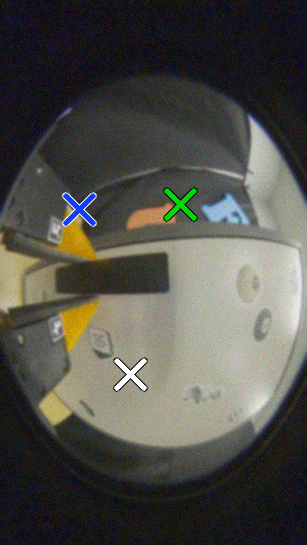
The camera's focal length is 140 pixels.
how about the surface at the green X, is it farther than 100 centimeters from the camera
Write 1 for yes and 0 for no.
0

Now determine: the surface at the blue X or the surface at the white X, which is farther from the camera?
The surface at the blue X is farther.

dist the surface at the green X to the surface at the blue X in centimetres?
About 86.2 centimeters, straight-line.

